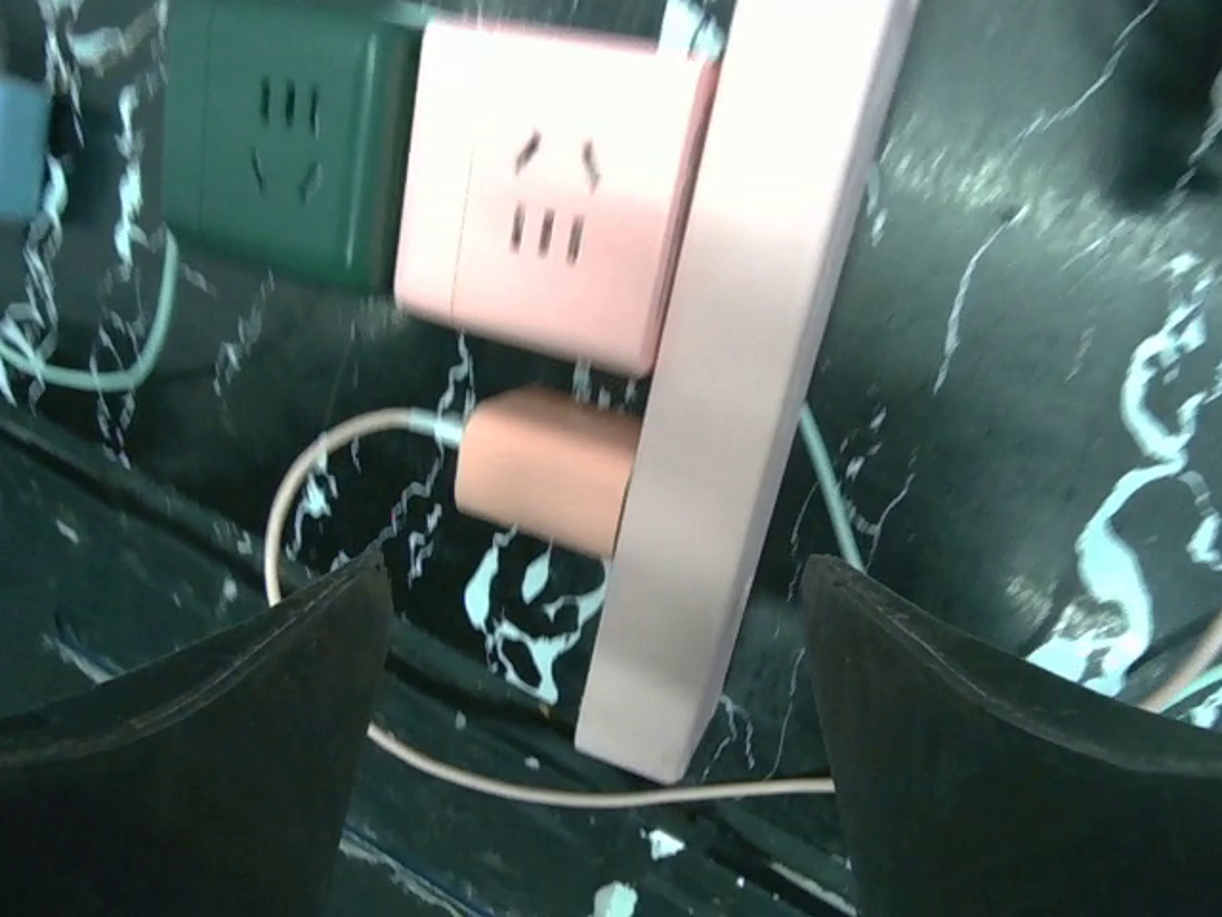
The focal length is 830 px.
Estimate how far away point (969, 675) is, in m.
0.09
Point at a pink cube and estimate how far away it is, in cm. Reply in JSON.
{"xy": [560, 115], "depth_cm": 15.5}
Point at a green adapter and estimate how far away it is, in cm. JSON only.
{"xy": [291, 86], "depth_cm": 16.8}
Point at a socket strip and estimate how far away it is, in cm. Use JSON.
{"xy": [808, 71], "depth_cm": 14.1}
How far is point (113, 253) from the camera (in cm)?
27.7
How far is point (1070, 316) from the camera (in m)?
0.19
